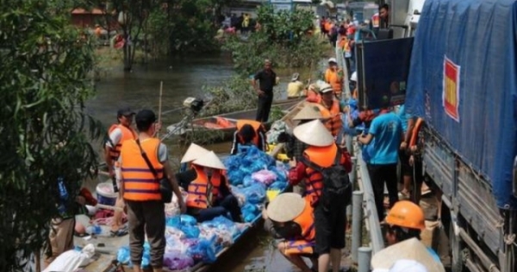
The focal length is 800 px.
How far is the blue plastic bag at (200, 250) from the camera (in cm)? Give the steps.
Endpoints: (188, 250), (214, 250)
Physical span ≈ 28.6 cm
Apparent span = 214 - 188 = 26 px
Depth = focal length * physical span / apparent span = 800 * 28.6 / 26 = 880.0 cm
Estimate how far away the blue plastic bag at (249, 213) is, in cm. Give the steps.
Endpoints: (240, 210), (261, 210)
Physical span ≈ 27.3 cm
Apparent span = 261 - 240 = 21 px
Depth = focal length * physical span / apparent span = 800 * 27.3 / 21 = 1040.0 cm
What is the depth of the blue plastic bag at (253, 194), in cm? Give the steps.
Endpoints: (241, 191), (266, 191)
Physical span ≈ 33.6 cm
Apparent span = 266 - 241 = 25 px
Depth = focal length * physical span / apparent span = 800 * 33.6 / 25 = 1075.2 cm
